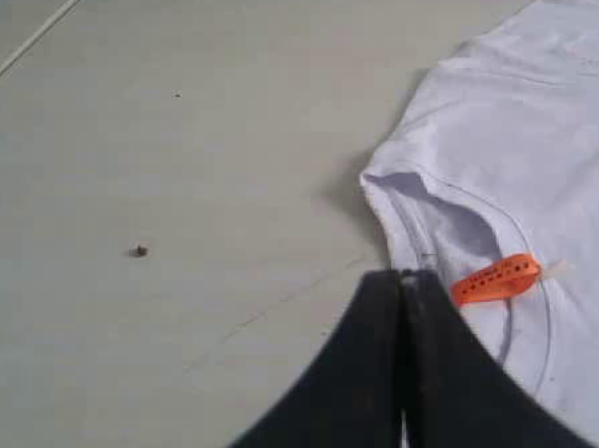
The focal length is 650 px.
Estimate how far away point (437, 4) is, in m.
0.603
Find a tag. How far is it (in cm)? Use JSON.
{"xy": [498, 278], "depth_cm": 32.8}
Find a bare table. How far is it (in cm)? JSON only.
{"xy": [171, 149], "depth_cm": 43.4}
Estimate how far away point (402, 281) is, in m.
0.110
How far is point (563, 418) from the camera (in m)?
0.277
